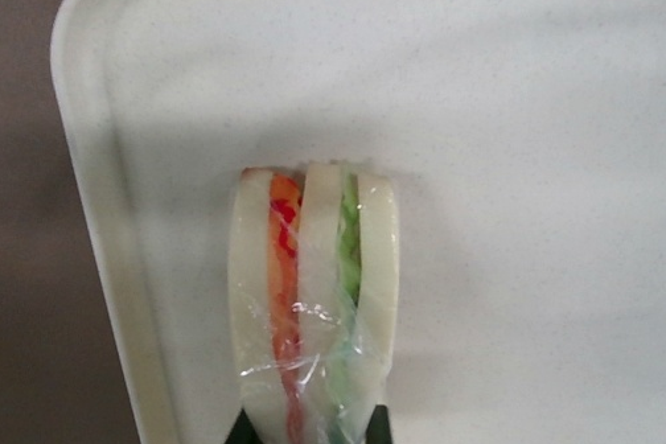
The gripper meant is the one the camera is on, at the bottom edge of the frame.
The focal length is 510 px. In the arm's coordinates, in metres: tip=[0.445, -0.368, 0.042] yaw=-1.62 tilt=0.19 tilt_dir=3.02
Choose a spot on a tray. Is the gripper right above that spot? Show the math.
Tray: pixel (560, 105)
Spot straight below the gripper: (317, 431)
Offset right in the image ≈ 0.078 m
Offset up in the image ≈ 0.097 m
Image right, in the arm's axes = (cos(yaw), sin(yaw)) = (cos(-1.62), sin(-1.62)) = (-0.049, -0.999)
Image up, in the arm's axes = (-sin(yaw), cos(yaw)) = (0.999, -0.049)
Move = offset right · image right + offset up · image up = 0.078 · (-0.049, -0.999) + 0.097 · (0.999, -0.049) = (0.093, -0.083) m
New position = tip + move = (0.445, -0.368) + (0.093, -0.083) = (0.538, -0.451) m
Length of the move = √(0.093² + (-0.083)²) = 0.125 m
Lined up (within 0.02 m)? 0.125 ≥ 0.02, so no
